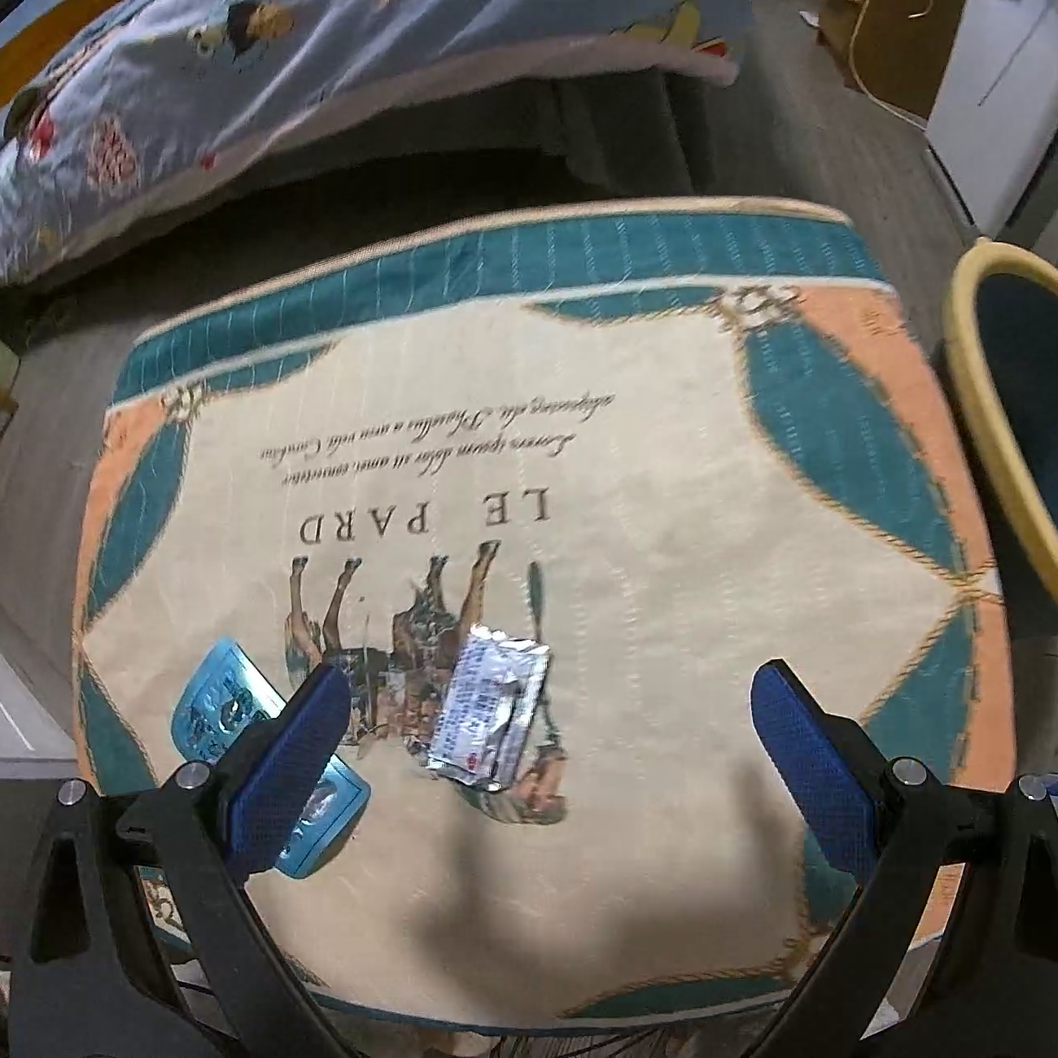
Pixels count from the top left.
Looking at the picture, what's the actual width of the crumpled silver sachet (millimetres)? Leave out the unit.
Answer:
33
distance the crumpled silver sachet at (486, 706) and the blister pack at (231, 709)
Report lengths in millimetres. Leave out the unit.
Answer:
116
